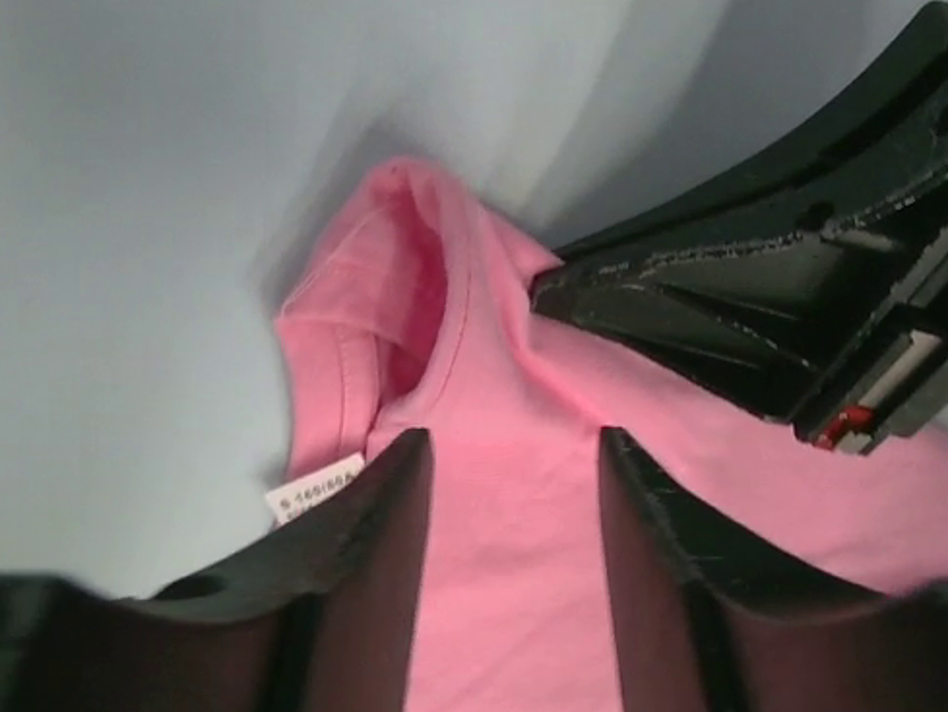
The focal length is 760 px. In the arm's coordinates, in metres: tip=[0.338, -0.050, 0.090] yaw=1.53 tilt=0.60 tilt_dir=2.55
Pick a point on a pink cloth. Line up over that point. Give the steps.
Pink cloth: pixel (408, 326)
Spot straight below the gripper: (438, 352)
Offset right in the image ≈ -0.003 m
Offset up in the image ≈ 0.000 m
Image right, in the arm's axes = (cos(yaw), sin(yaw)) = (cos(1.53), sin(1.53)) = (0.041, 0.999)
Image up, in the arm's axes = (-sin(yaw), cos(yaw)) = (-0.999, 0.041)
Move = offset right * image right + offset up * image up = -0.003 * (0.041, 0.999) + 0.000 * (-0.999, 0.041) = (0.000, -0.003) m
Goal = tip + move = (0.338, -0.050) + (0.000, -0.003) = (0.338, -0.053) m
Distance to move = sqrt(0.000^2 + (-0.003)^2) = 0.003 m
Lined up to begin with (within 0.02 m)? 0.003 < 0.02, so yes
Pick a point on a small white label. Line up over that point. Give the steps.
Small white label: pixel (295, 491)
Spot straight below the gripper: (438, 352)
Offset right in the image ≈ -0.039 m
Offset up in the image ≈ -0.049 m
Image right, in the arm's axes = (cos(yaw), sin(yaw)) = (cos(1.53), sin(1.53)) = (0.041, 0.999)
Image up, in the arm's axes = (-sin(yaw), cos(yaw)) = (-0.999, 0.041)
Move = offset right * image right + offset up * image up = -0.039 * (0.041, 0.999) + (-0.049) * (-0.999, 0.041) = (0.047, -0.041) m
Goal = tip + move = (0.338, -0.050) + (0.047, -0.041) = (0.385, -0.091) m
Distance to move = sqrt(0.047^2 + (-0.041)^2) = 0.062 m
Lined up to begin with (within 0.02 m)? 0.062 >= 0.02, so no
